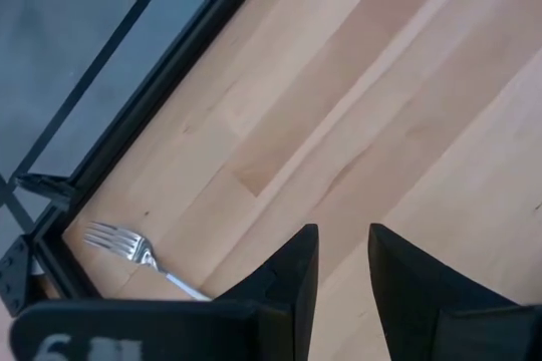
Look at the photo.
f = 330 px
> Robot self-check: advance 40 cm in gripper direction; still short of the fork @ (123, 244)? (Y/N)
N
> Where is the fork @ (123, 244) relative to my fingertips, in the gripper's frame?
Move 200 mm left, 113 mm down and 188 mm forward.
